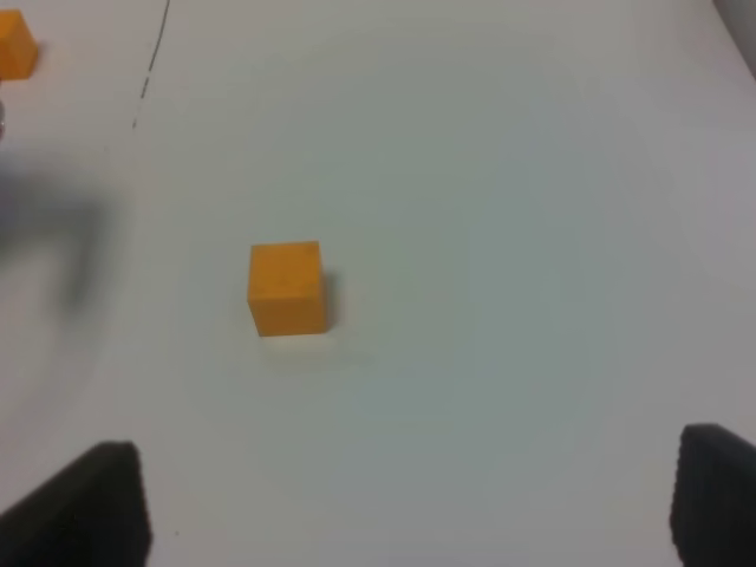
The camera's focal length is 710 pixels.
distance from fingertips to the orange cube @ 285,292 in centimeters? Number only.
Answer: 26.3
